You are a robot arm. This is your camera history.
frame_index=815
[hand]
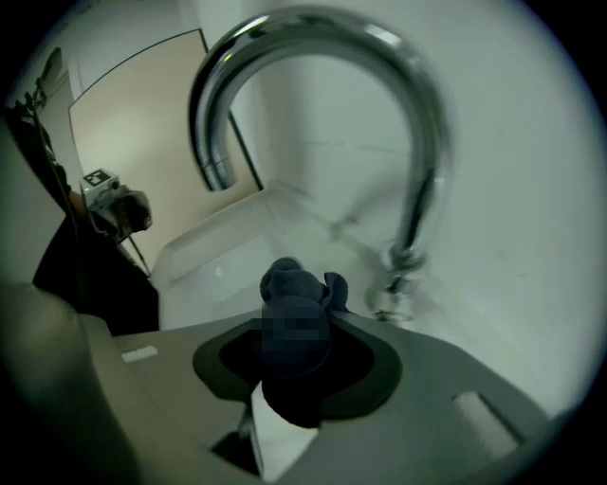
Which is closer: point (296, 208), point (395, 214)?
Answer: point (395, 214)
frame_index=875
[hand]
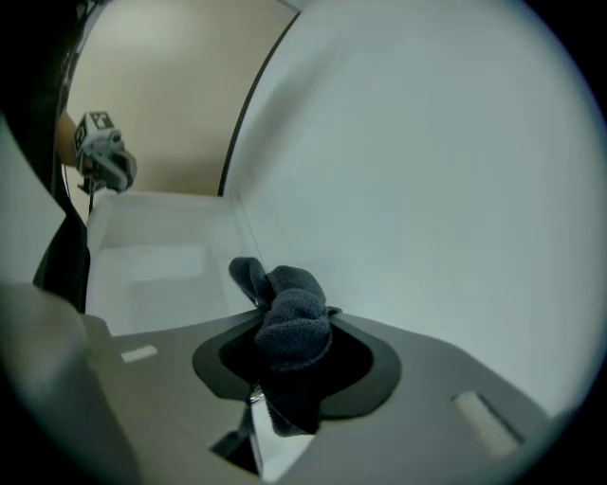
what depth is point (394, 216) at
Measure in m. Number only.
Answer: 0.166
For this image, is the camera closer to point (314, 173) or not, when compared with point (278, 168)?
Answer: Yes
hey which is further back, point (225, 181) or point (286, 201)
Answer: point (225, 181)
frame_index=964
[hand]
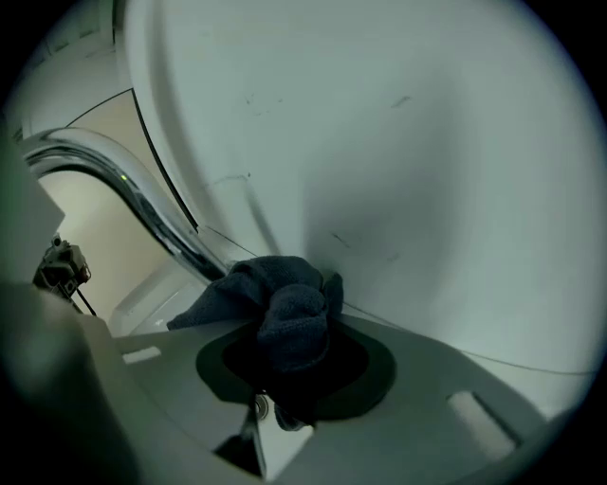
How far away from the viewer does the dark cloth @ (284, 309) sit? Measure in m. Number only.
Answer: 0.074
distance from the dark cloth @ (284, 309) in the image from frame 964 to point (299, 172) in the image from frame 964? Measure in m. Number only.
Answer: 0.082
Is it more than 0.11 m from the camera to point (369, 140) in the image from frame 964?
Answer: No
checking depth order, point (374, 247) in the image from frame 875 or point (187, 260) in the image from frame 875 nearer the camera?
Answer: point (374, 247) in the image from frame 875
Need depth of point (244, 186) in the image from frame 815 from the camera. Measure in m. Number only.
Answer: 0.737
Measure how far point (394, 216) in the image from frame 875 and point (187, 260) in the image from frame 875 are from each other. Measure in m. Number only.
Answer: 0.480
